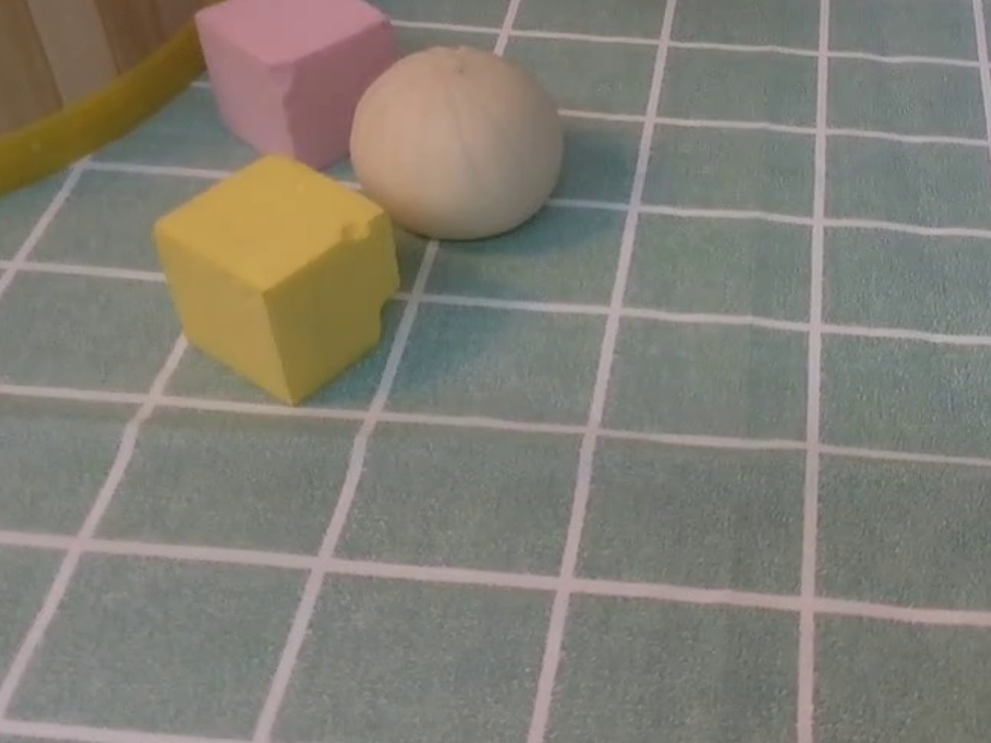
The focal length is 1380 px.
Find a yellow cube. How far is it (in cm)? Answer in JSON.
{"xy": [276, 244], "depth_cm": 29.4}
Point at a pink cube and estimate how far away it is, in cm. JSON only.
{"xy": [296, 38], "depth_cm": 35.2}
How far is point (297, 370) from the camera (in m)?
0.30
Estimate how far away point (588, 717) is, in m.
0.26
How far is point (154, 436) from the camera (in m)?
0.30
